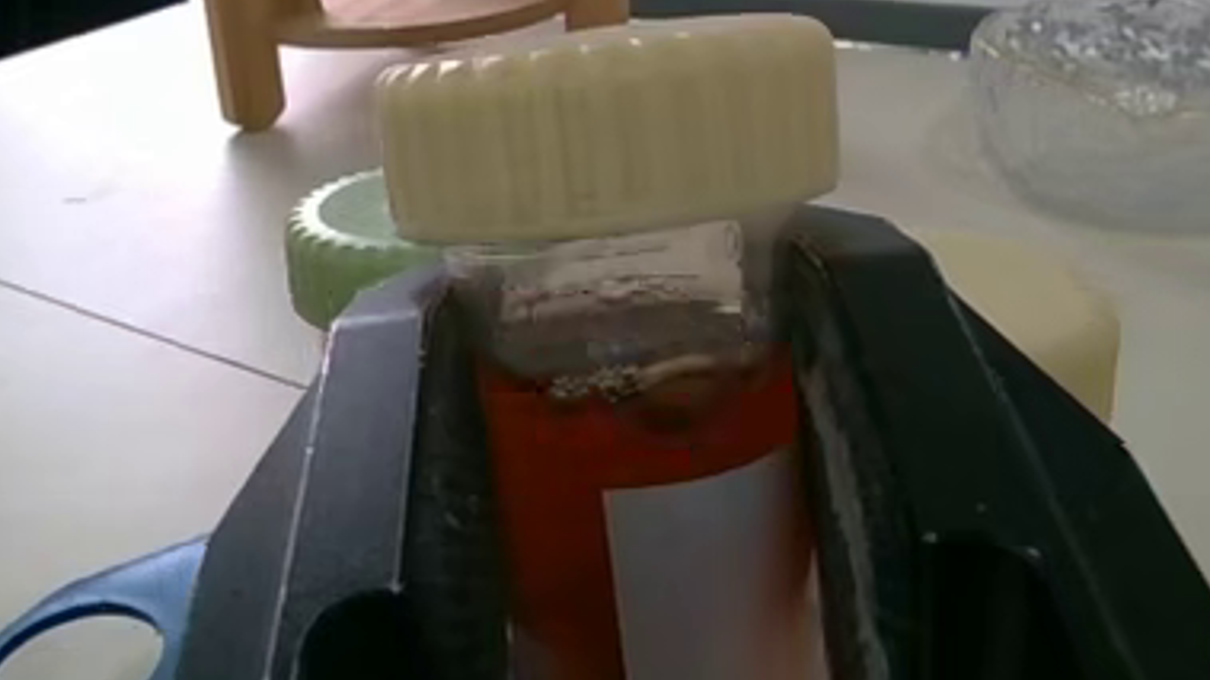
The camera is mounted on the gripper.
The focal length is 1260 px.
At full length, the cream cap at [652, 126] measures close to 30 millimetres.
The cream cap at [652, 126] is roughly 13 millimetres across.
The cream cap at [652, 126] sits 79 millimetres from the camera.
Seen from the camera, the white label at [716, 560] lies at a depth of 87 millimetres.
